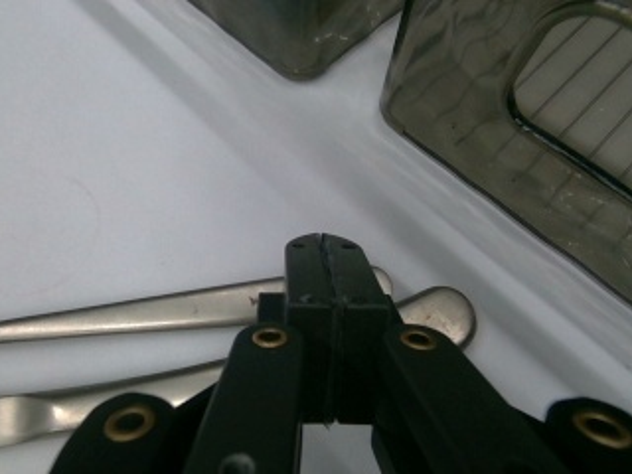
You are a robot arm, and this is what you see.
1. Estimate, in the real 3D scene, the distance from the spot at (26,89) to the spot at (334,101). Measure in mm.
106 millimeters
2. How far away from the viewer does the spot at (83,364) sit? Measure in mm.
105 millimeters
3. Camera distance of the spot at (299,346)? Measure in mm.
68 millimeters
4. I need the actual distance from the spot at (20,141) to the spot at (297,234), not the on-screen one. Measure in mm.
96 millimeters
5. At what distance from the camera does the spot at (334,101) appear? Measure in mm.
141 millimeters
